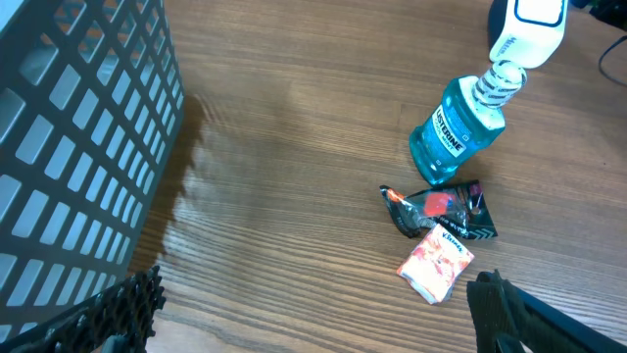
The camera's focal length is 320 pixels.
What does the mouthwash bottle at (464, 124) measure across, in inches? Around 2.6 inches, I'd say.
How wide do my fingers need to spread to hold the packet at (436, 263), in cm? About 5.2 centimetres.
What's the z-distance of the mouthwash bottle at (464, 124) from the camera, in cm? I'd say 31.6 centimetres.
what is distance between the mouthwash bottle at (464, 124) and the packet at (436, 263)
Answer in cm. Roughly 15.1 centimetres in a straight line.
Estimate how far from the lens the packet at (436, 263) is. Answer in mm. It's about 345 millimetres away.
